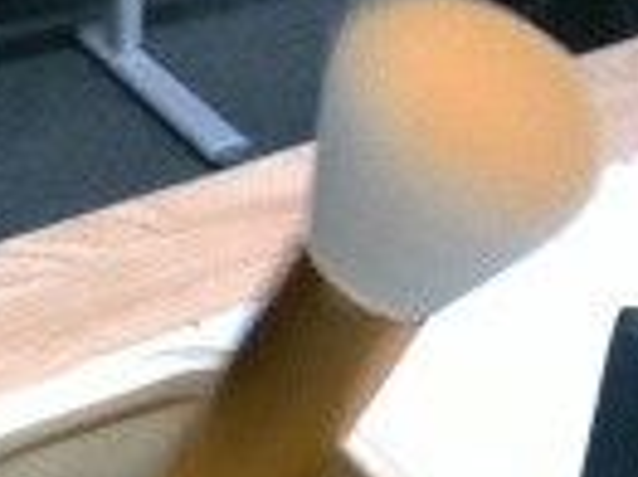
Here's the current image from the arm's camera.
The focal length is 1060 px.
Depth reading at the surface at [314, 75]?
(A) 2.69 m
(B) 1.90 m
B
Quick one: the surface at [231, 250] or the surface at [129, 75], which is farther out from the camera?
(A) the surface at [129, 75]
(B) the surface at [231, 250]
A
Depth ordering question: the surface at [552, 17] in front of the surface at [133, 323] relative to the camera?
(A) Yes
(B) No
B
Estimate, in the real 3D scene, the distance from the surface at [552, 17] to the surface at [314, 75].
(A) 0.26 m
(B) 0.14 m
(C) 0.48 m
C
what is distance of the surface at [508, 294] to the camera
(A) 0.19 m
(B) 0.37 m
B
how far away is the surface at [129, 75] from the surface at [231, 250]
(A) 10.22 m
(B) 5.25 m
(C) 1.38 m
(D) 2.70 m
C
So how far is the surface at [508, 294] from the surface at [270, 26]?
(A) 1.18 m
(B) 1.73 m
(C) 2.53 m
B
